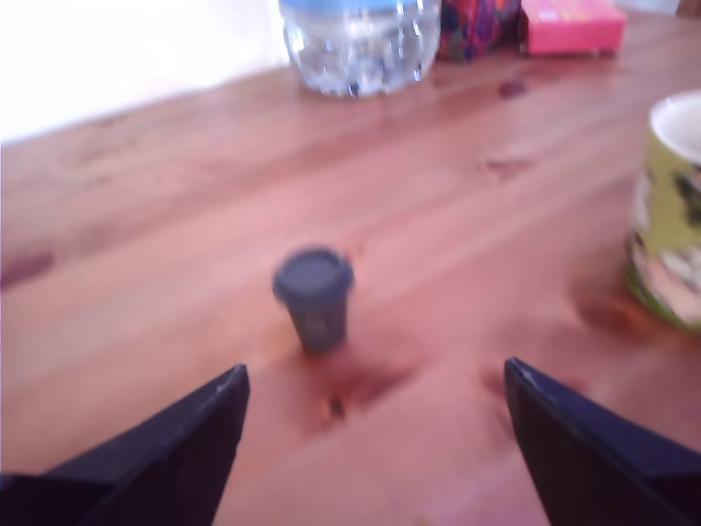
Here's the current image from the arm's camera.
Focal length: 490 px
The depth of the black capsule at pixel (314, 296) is 202 millimeters.
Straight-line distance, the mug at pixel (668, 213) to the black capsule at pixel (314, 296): 150 millimeters.
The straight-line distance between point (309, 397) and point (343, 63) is 329 millimeters.
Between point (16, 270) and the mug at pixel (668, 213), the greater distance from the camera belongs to point (16, 270).
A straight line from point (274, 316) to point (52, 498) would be 192 millimeters long.
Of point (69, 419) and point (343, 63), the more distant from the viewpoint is point (343, 63).
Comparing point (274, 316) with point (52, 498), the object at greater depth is point (274, 316).
